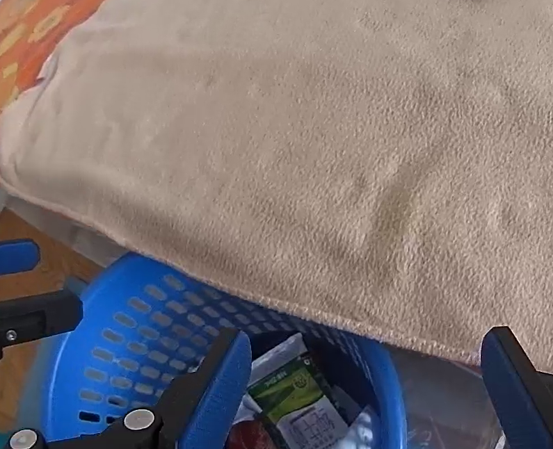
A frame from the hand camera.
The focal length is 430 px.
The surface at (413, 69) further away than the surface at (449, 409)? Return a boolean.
false

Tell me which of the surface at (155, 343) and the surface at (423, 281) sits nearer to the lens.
the surface at (423, 281)

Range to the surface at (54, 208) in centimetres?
around 26.2 cm

